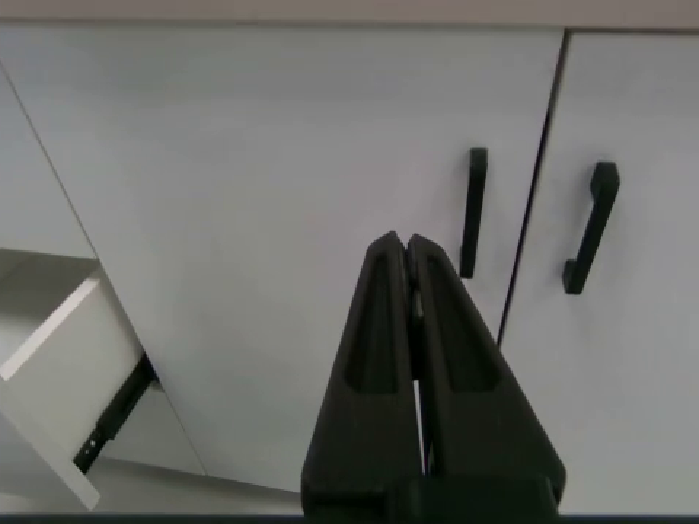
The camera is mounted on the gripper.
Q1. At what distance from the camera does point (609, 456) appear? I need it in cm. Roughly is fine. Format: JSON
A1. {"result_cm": 51}

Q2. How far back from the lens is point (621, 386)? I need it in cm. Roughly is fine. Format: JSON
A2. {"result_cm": 44}

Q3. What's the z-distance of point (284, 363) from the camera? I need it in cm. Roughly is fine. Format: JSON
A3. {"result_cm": 51}

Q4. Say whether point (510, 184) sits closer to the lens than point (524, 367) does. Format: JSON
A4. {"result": true}

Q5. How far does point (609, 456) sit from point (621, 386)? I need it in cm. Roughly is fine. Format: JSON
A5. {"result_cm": 12}

